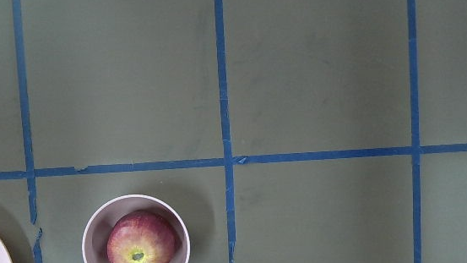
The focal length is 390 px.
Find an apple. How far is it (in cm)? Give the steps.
Position in the image: (141, 244)
Endpoints: (111, 230), (169, 259)
Size in the image = √((169 − 111)² + (259 − 230)²) = 65 px
Physical size ≈ 7.2 cm
Distance = focal length × physical size / size in the image = 390 × 7.2 / 65 = 43.2 cm
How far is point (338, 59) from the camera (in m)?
0.48
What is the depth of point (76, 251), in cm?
49.3
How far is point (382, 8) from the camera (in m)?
0.47
